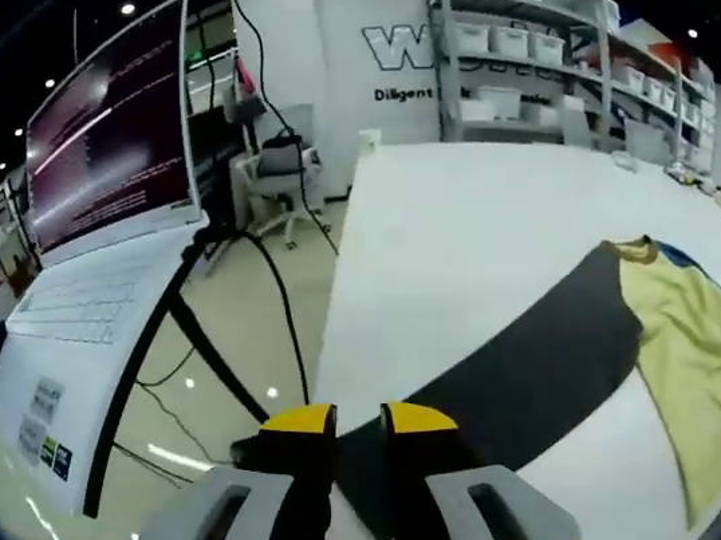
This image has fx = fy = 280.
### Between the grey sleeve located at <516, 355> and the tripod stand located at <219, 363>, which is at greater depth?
The tripod stand.

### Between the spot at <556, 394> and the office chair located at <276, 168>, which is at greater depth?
The office chair located at <276, 168>.

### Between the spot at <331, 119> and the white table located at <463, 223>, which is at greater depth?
The spot at <331, 119>.

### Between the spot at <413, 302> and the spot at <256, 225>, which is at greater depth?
The spot at <256, 225>.

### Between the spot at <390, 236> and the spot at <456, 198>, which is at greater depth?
The spot at <456, 198>.

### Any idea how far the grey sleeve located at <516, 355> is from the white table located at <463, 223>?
About 25.8cm.

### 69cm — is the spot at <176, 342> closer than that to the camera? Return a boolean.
False

